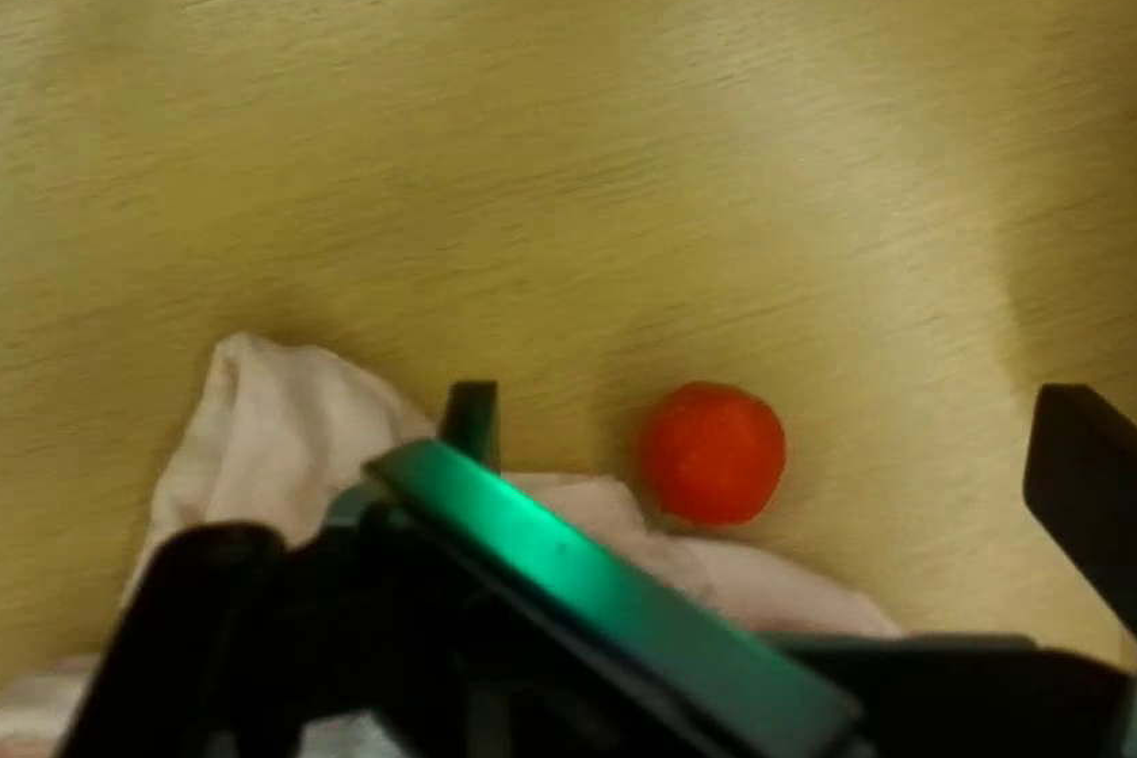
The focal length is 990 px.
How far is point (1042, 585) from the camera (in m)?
0.353
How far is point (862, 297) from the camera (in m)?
0.351
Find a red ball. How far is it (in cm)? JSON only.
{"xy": [712, 447], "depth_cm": 31.0}
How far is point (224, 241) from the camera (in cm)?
34.1
